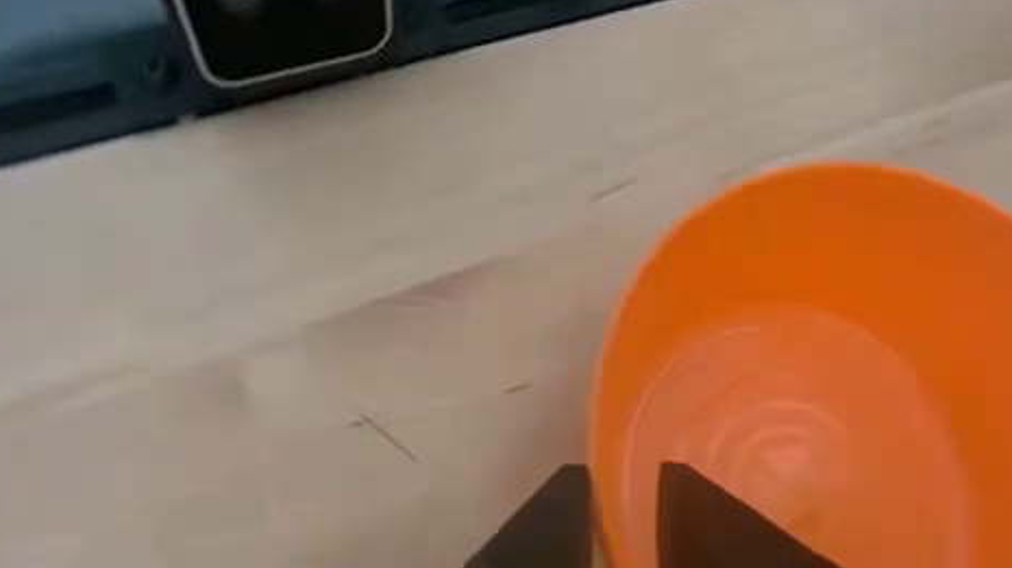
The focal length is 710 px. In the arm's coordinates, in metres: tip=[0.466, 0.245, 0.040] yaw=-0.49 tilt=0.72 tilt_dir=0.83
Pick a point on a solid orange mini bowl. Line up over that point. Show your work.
Solid orange mini bowl: pixel (869, 355)
Going straight down, the gripper lands at: (568, 528)
Gap right in the picture ≈ 0.067 m
Gap up in the picture ≈ 0.039 m
Picture right, in the arm's axes = (cos(yaw), sin(yaw)) = (cos(-0.49), sin(-0.49)) = (0.882, -0.471)
Picture up, in the arm's axes = (-sin(yaw), cos(yaw)) = (0.471, 0.882)
Move = gap right × picture right + gap up × picture up = 0.067 × (0.882, -0.471) + 0.039 × (0.471, 0.882) = (0.077, 0.003) m
Goal = tip + move = (0.466, 0.245) + (0.077, 0.003) = (0.543, 0.248) m
Length of the move = √(0.077² + 0.003²) = 0.077 m
Lined up to begin with (within 0.02 m)? 0.077 ≥ 0.02, so no
